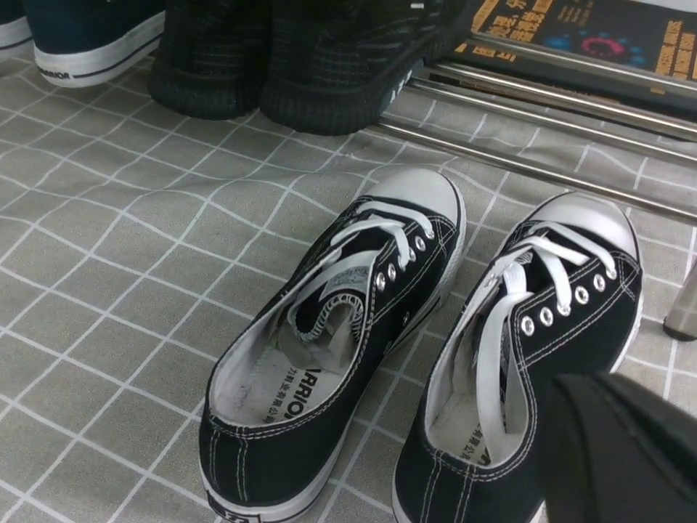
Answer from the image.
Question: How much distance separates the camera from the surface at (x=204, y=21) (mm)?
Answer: 417 millimetres

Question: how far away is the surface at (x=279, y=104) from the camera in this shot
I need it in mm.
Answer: 437 millimetres

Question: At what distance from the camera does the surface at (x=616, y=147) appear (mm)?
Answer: 558 millimetres

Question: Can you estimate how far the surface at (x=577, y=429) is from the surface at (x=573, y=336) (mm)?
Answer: 267 millimetres

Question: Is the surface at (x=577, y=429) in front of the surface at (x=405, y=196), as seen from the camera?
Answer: Yes

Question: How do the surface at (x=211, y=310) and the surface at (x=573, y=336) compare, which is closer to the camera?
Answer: The surface at (x=573, y=336)

